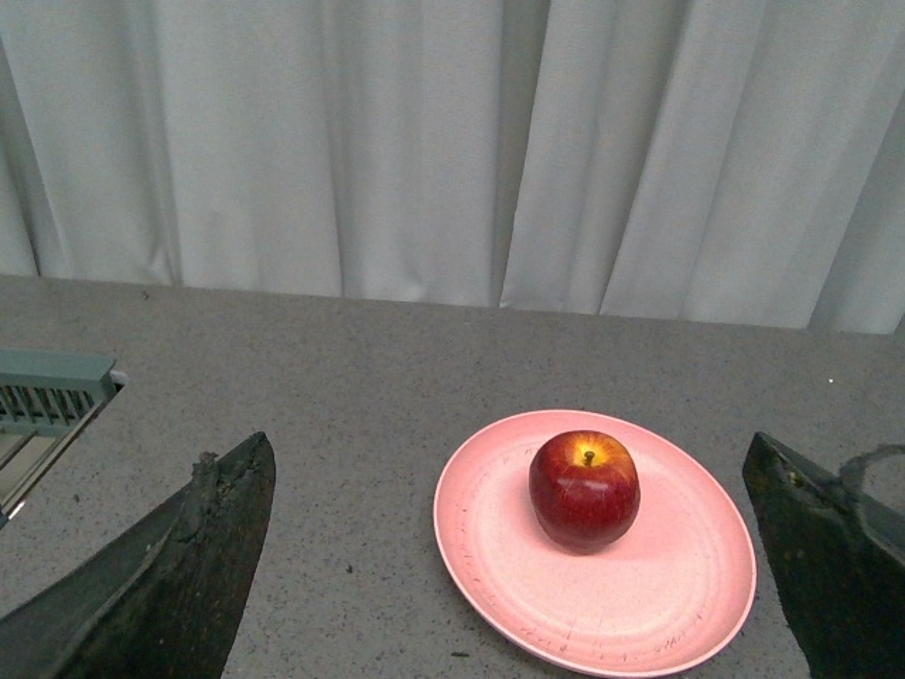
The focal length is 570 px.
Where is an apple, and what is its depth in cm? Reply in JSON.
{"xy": [586, 490], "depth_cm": 37.2}
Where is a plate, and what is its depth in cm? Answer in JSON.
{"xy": [666, 594], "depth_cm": 38.1}
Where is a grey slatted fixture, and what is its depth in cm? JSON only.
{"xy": [48, 395], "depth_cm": 57.6}
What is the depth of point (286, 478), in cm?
46.1
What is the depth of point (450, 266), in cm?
69.0
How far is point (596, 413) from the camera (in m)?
0.502
